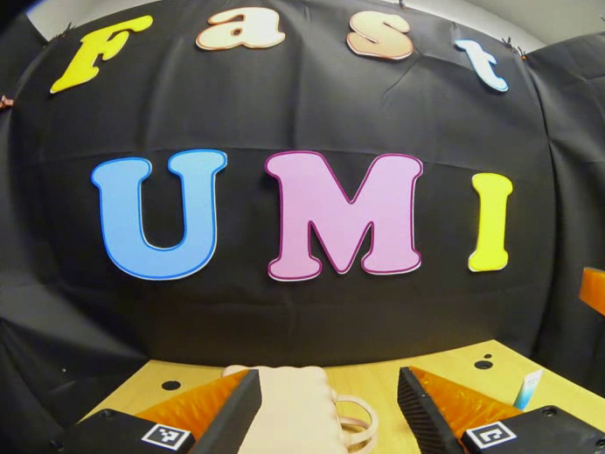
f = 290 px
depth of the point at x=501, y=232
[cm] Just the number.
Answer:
61.7
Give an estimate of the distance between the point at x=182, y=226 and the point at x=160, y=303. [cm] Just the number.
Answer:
23.3
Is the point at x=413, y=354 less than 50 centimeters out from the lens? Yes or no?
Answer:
no
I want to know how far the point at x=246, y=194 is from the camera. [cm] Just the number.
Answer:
59.4
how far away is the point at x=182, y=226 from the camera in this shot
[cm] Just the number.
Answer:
57.0
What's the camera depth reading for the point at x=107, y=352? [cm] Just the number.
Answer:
59.8
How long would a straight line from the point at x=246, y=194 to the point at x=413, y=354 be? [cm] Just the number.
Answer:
63.5
